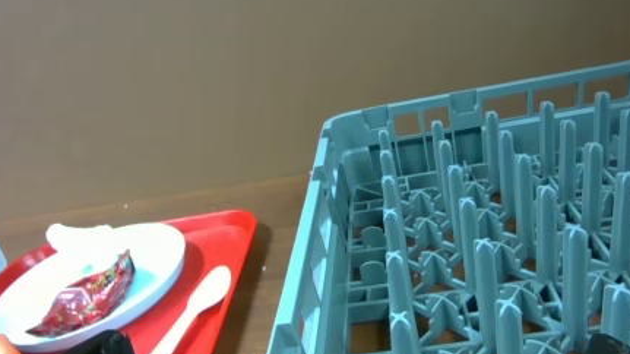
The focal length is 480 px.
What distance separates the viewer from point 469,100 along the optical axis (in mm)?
490

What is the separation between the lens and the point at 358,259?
0.422 meters

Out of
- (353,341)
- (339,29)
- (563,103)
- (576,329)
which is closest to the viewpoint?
(576,329)

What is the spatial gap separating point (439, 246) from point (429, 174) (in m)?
0.108

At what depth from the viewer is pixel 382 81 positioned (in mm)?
581

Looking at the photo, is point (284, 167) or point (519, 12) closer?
point (519, 12)

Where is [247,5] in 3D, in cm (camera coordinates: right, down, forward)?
(-7.8, -20.2, 56.6)

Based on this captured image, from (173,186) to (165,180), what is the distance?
13 mm

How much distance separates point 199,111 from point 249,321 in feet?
1.072

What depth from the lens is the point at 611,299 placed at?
0.736 feet

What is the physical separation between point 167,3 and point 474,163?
404mm

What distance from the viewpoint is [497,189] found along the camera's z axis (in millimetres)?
463

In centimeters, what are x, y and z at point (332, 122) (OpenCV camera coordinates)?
(1.9, -5.8, 50.3)

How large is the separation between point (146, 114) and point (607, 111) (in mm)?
543

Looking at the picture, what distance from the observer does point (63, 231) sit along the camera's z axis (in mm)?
546

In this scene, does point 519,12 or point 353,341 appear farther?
point 519,12

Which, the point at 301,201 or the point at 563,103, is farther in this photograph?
the point at 301,201

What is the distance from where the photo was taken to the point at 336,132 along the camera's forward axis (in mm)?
510

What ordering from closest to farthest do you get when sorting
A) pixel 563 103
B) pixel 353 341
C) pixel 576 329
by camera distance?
pixel 576 329 < pixel 353 341 < pixel 563 103

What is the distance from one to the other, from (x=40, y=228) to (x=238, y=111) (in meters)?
0.327

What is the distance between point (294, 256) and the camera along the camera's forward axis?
287mm

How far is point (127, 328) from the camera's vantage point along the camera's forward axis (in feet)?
1.396

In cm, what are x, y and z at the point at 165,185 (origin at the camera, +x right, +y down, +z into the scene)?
(-20.9, 1.2, 68.9)
